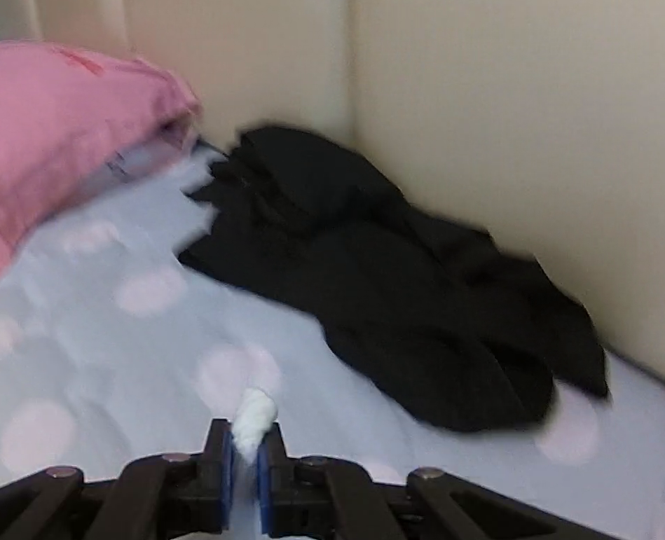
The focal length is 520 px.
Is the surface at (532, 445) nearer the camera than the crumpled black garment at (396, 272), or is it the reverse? The closer one is the surface at (532, 445).
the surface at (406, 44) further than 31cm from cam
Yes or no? Yes
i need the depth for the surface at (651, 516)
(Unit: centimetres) Approximately 30.1cm.
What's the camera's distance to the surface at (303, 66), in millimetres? 524mm or so.
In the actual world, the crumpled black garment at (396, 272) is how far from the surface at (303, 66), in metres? 0.244m
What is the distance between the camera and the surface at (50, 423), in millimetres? Roughly 362mm.
